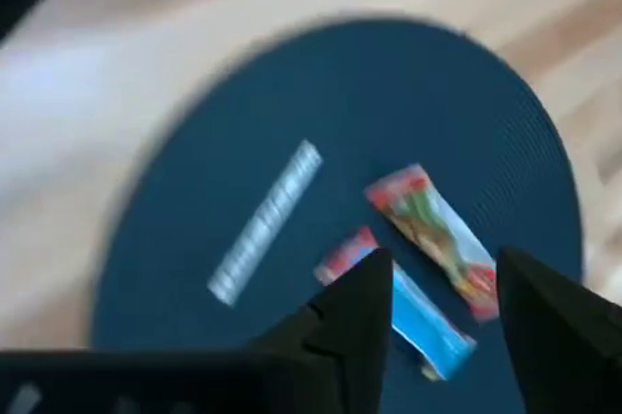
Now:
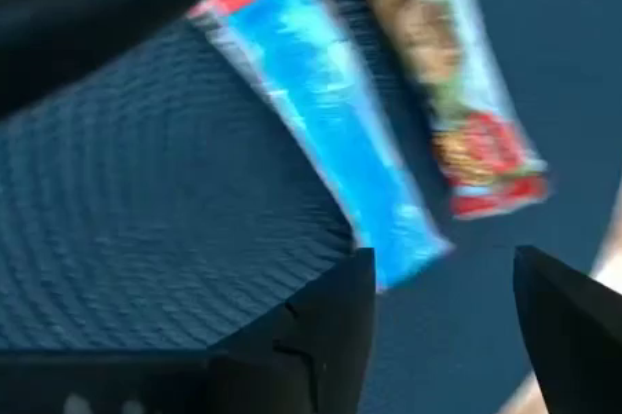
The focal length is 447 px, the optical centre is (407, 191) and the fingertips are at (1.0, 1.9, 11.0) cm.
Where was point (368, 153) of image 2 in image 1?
[419, 311]
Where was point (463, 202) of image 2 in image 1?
[478, 316]
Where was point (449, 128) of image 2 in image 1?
[460, 283]
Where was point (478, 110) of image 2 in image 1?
[472, 267]
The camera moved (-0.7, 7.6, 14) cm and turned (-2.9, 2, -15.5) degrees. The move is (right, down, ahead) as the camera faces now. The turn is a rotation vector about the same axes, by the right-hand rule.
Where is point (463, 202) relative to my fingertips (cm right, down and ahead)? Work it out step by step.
Match in image 1: (478, 316)
Lens distortion: small
With the camera's turn undone = (478, 316) rotated by (2.9, -2, 15.5) degrees = (429, 304)
Disparity in y = 304 - 202 = 102 px
Pixels from centre = 304 - 191 = 113 px
Depth = (focal length * move down - pixels from centre * move ahead) / disparity = (447 * 7.6 - 113 * 14) / 102 = (3397.2 - 1582) / 102 = 1815.2 / 102 = 17.8 cm
Right of the camera = (x - centre x) * depth / focal length = (463 - 407) * 17.8 / 447 = 2.2 cm
Down from the camera = (y - centre y) * depth / focal length = (202 - 191) * 17.8 / 447 = 0.4 cm
From the fingertips = (right, down, depth) - fingertips = (2.2, 0.4, 17.8) - (1.0, 1.9, 11.0) = (1.2, -1.5, 6.8) cm
Between the fingers? no
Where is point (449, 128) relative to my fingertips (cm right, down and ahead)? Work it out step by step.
Match in image 1: (460, 283)
Lens distortion: small
With the camera's turn undone = (460, 283) rotated by (2.9, -2, 15.5) degrees = (421, 268)
Disparity in y = 268 - 128 = 140 px
Pixels from centre = 268 - 191 = 77 px
Depth = (focal length * move down - pixels from centre * move ahead) / disparity = (447 * 7.6 - 77 * 14) / 140 = (3397.2 - 1078) / 140 = 2319.2 / 140 = 16.6 cm
Right of the camera = (x - centre x) * depth / focal length = (449 - 407) * 16.6 / 447 = 1.6 cm
Down from the camera = (y - centre y) * depth / focal length = (128 - 191) * 16.6 / 447 = -2.3 cm
From the fingertips = (right, down, depth) - fingertips = (1.6, -2.3, 16.6) - (1.0, 1.9, 11.0) = (0.6, -4.2, 5.6) cm
Between the fingers? no
